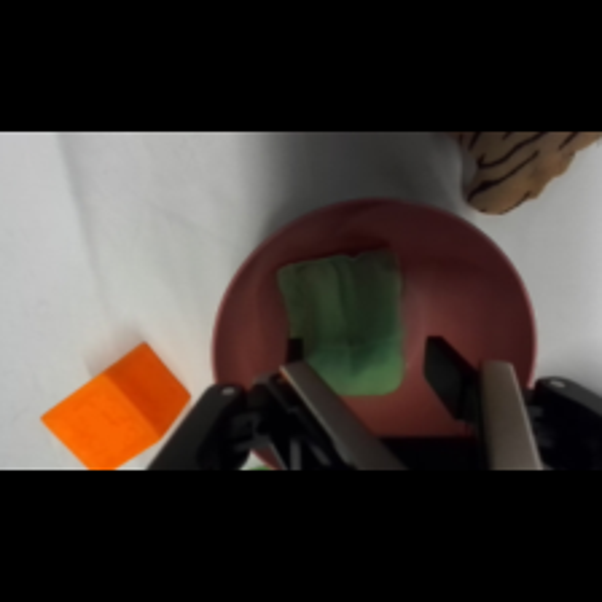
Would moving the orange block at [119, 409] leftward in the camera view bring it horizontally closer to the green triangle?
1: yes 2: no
2

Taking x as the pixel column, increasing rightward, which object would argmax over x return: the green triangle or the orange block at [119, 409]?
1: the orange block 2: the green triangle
2

